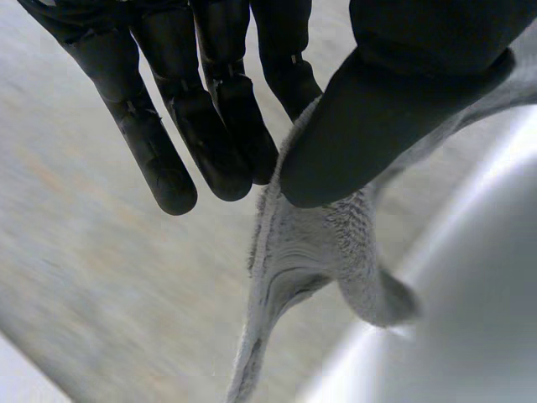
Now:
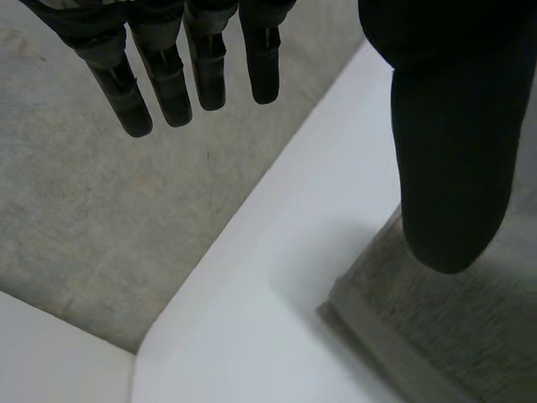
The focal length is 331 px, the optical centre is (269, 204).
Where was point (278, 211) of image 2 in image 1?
[382, 380]
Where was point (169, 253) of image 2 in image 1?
out of view
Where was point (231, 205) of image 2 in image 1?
[324, 355]
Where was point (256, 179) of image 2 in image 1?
[351, 329]
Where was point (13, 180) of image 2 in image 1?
[132, 317]
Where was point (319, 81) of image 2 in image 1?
[415, 232]
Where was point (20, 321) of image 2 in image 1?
out of view
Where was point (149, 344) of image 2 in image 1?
out of view
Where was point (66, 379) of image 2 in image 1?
out of view
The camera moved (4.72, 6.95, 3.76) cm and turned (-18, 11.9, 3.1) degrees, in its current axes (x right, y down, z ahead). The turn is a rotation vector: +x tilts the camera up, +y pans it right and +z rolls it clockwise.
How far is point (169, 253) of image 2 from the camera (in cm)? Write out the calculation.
In image 1: out of view, so can't triangulate
Depth ~ 57.6 cm
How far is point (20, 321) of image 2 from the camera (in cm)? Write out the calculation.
In image 1: out of view, so can't triangulate
Depth ~ 47.5 cm
